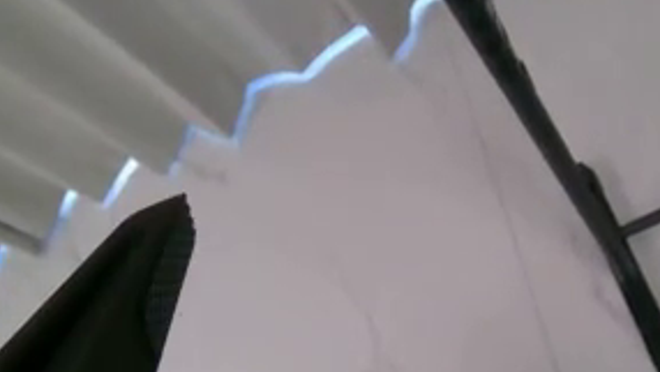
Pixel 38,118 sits 5 feet from the camera.
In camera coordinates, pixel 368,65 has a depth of 5 feet.
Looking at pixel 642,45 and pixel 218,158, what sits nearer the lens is pixel 642,45.
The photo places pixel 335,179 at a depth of 5 feet.
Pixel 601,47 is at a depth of 4 feet.
